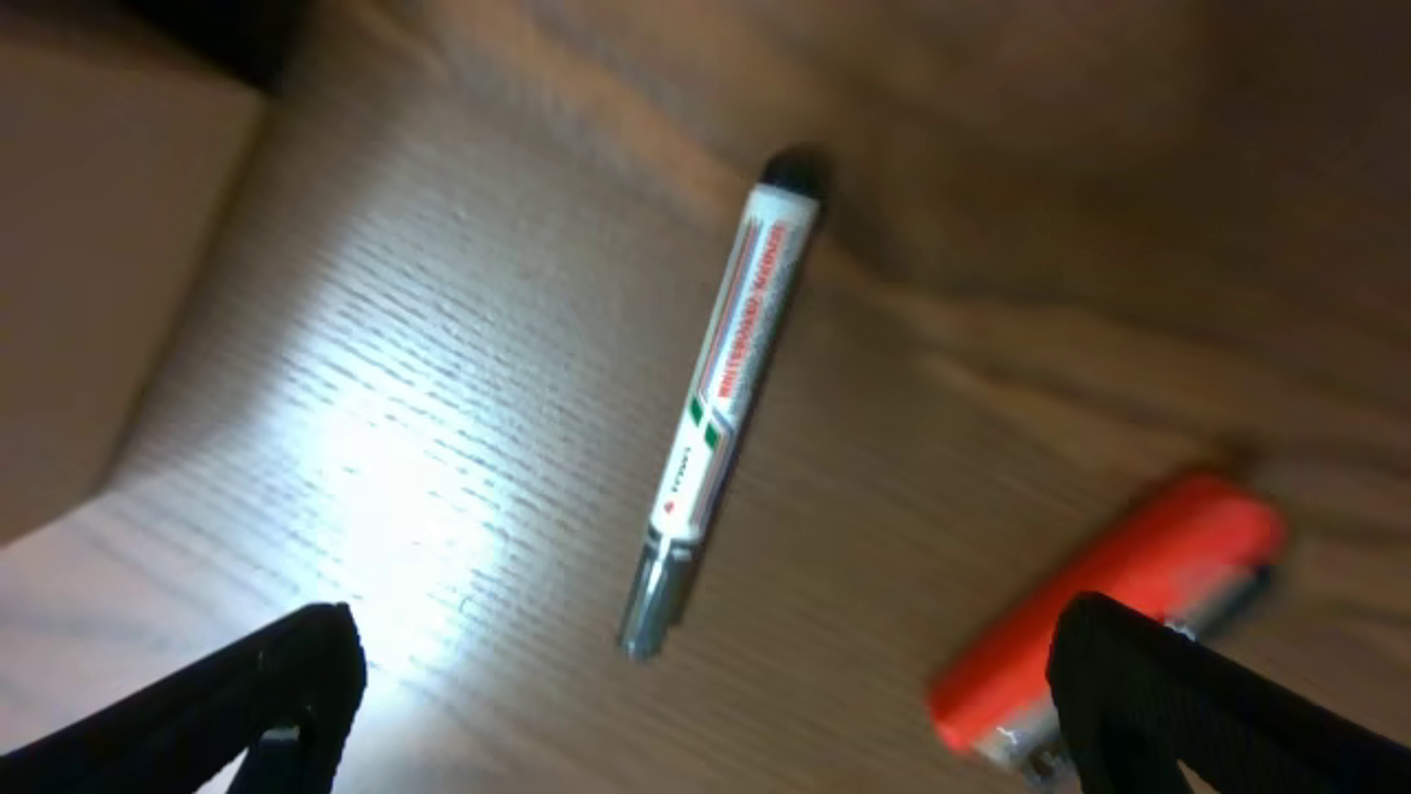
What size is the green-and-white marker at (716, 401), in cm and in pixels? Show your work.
Real size ≈ 14.6 cm
Endpoints: (630, 654), (803, 149)
Size in pixels = √((803 - 630)² + (654 - 149)²) = 534 px
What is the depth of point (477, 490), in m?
0.203
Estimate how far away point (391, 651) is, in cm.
21.8
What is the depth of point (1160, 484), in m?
0.198
